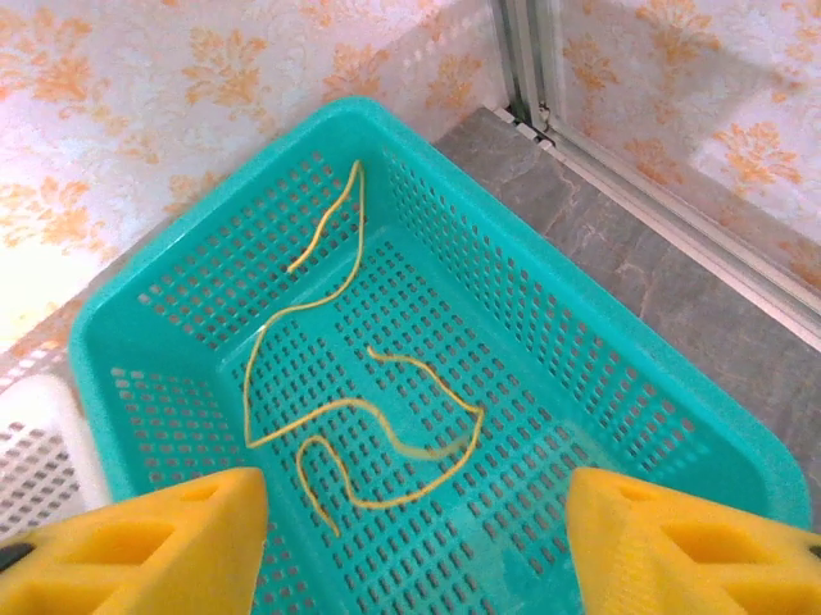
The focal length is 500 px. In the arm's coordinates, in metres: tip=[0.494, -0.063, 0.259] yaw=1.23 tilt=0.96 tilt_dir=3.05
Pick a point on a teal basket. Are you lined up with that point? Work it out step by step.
Teal basket: at (719, 436)
Spot straight below the gripper: (549, 534)
Gap right in the image ≈ 0.080 m
Gap up in the image ≈ 0.032 m
Image right, in the arm's axes = (cos(yaw), sin(yaw)) = (cos(1.23), sin(1.23)) = (0.334, 0.942)
Image up, in the arm's axes = (-sin(yaw), cos(yaw)) = (-0.942, 0.334)
Move = gap right · image right + gap up · image up = 0.080 · (0.334, 0.942) + 0.032 · (-0.942, 0.334) = (-0.003, 0.086) m
New position = tip + move = (0.494, -0.063) + (-0.003, 0.086) = (0.491, 0.023) m
Distance to move = √((-0.003)² + 0.086²) = 0.086 m
Lined up (within 0.02 m)? 0.086 ≥ 0.02, so no
